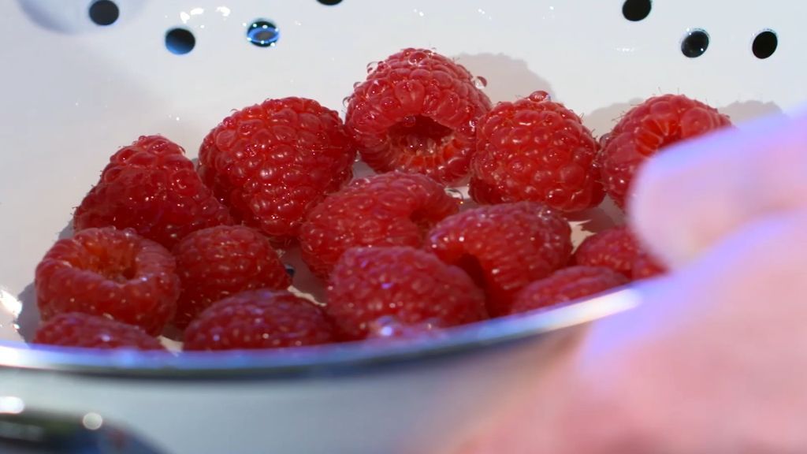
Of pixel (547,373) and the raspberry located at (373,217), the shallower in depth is pixel (547,373).
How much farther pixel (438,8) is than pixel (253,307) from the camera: 0.064 m.
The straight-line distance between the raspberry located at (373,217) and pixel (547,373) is 0.055 m.
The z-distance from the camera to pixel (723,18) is 0.247 m.
